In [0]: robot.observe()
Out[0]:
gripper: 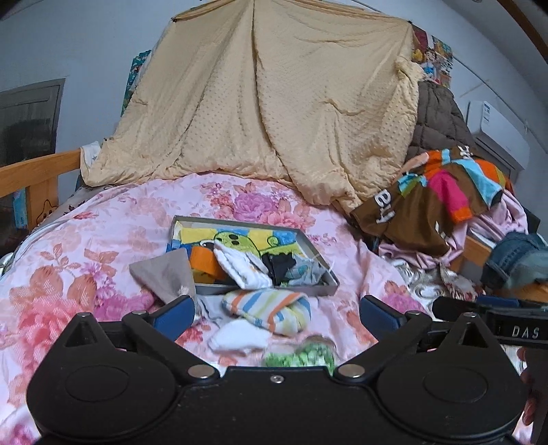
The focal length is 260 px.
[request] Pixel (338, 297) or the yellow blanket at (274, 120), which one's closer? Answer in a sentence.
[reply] In this photo, of the yellow blanket at (274, 120) and pixel (338, 297), the one closer to the camera is pixel (338, 297).
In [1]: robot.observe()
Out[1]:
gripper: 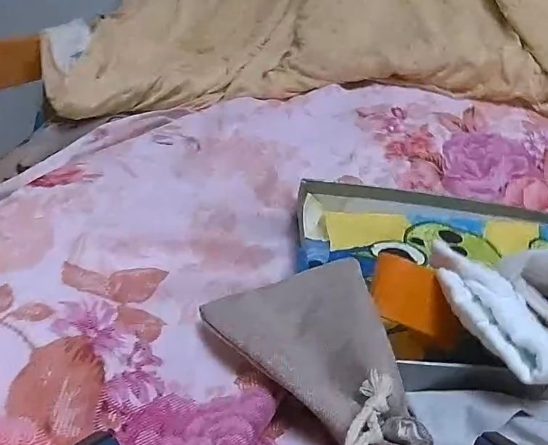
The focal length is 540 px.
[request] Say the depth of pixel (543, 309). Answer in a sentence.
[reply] From the viewpoint of this photo, pixel (543, 309) is 33.1cm away.
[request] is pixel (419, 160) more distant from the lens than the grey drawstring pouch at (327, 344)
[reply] yes
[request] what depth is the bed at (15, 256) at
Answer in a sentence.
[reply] The depth of the bed at (15, 256) is 26.7cm.
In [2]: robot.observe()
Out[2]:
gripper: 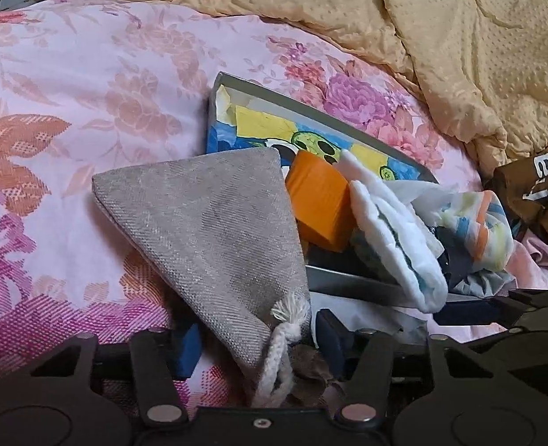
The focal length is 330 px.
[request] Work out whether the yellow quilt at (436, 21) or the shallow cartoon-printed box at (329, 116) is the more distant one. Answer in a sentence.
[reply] Ranking the yellow quilt at (436, 21) and the shallow cartoon-printed box at (329, 116) by depth, the farther comes out as the yellow quilt.
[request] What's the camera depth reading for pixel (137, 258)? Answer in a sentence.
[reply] Looking through the camera, pixel (137, 258) is about 14.0cm away.
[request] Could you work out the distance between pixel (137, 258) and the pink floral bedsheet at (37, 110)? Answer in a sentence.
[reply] The pink floral bedsheet at (37, 110) lies at a distance from pixel (137, 258) of about 8.8cm.
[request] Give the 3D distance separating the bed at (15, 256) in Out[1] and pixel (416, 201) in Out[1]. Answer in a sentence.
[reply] A string stretched from the bed at (15, 256) in Out[1] to pixel (416, 201) in Out[1] would measure 40.1cm.
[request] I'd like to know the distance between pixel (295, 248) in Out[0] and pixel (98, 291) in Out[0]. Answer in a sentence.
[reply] A straight line from pixel (295, 248) in Out[0] to pixel (98, 291) in Out[0] would be 50.2cm long.
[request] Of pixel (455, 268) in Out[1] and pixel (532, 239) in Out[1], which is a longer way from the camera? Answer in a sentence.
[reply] Between pixel (532, 239) in Out[1] and pixel (455, 268) in Out[1], the one that lies farther from the camera is pixel (532, 239) in Out[1].
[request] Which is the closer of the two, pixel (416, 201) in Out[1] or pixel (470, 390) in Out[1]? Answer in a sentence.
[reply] Out of pixel (416, 201) in Out[1] and pixel (470, 390) in Out[1], closest to the camera is pixel (470, 390) in Out[1].
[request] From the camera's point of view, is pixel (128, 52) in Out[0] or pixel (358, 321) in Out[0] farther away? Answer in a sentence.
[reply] Of the pair pixel (358, 321) in Out[0] and pixel (128, 52) in Out[0], the one farther out is pixel (128, 52) in Out[0].
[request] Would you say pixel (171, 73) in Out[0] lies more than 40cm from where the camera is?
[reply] yes
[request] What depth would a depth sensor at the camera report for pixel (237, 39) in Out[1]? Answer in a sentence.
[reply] Pixel (237, 39) in Out[1] has a depth from the camera of 78.5cm.
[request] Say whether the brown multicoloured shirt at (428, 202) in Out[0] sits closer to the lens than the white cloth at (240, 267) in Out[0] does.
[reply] no
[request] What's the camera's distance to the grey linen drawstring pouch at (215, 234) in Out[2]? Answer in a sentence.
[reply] Along the camera's viewing axis, the grey linen drawstring pouch at (215, 234) in Out[2] is 15.7cm out.
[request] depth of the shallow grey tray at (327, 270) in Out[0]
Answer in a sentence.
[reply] The range from the camera to the shallow grey tray at (327, 270) in Out[0] is 52.3cm.
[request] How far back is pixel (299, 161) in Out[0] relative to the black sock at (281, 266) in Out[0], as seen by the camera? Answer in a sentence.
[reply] The range offset of pixel (299, 161) in Out[0] beyond the black sock at (281, 266) in Out[0] is 35.2cm.
